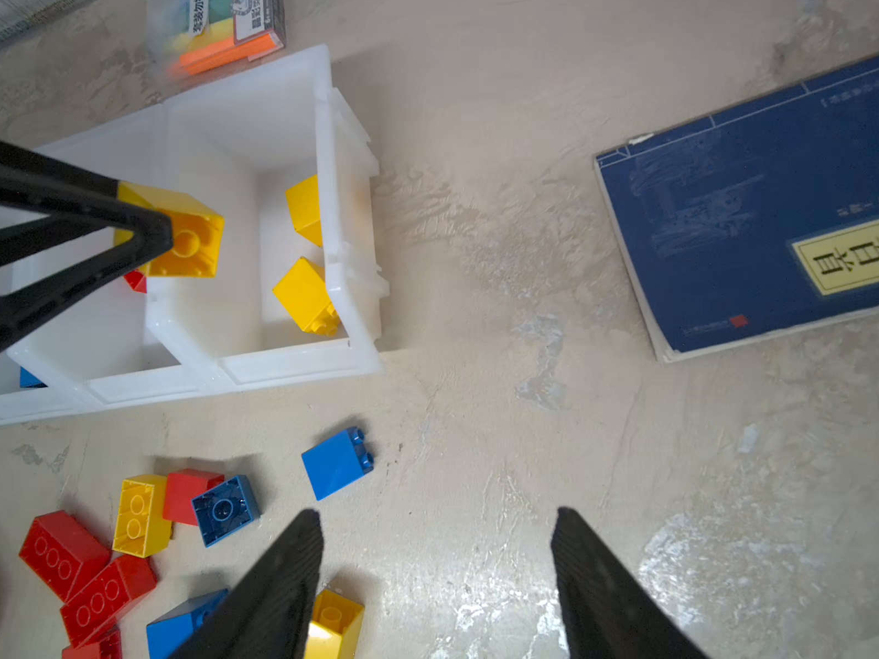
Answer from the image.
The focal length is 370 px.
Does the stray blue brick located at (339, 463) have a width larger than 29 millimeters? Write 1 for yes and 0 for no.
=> 1
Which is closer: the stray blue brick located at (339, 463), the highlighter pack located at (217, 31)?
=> The stray blue brick.
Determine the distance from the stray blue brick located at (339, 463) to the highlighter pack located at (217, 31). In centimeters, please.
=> 36.4 centimeters.
